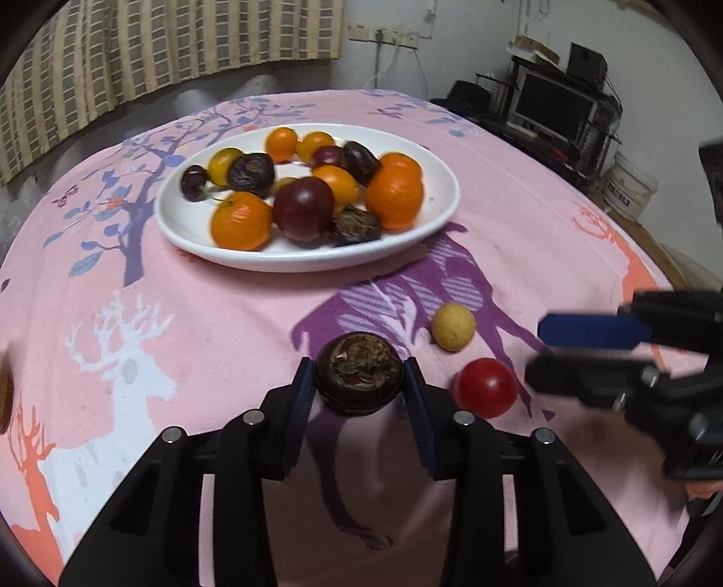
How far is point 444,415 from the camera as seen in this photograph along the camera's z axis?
0.080 meters

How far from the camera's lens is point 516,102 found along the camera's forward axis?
103.1 centimetres

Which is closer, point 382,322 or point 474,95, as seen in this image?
point 382,322

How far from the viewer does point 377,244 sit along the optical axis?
13.9cm

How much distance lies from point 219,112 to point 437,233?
507mm

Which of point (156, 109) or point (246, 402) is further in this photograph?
point (156, 109)

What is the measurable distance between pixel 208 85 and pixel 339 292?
102.0 cm

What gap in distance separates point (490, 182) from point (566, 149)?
0.869 meters

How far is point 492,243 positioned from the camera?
0.207 meters

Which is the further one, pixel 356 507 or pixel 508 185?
pixel 508 185

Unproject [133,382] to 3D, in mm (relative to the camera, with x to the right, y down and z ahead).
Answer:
(-126, 48, 113)

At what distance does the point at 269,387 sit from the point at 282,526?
0.067 meters

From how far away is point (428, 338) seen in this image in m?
0.150

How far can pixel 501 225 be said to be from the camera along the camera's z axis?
0.225m

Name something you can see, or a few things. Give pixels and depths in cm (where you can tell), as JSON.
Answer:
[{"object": "small yellow fruit", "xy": [453, 326], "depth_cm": 13.4}, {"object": "dark brown fruit", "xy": [358, 370], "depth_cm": 10.6}, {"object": "red tomato", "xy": [486, 387], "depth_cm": 10.8}, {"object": "white bucket", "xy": [631, 190]}, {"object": "screen", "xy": [556, 109], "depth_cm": 85.3}]

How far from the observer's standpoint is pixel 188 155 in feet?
0.961

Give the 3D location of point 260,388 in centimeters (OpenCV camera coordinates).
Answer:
(-4.7, 4.4, 12.3)

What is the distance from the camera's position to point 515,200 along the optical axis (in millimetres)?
259
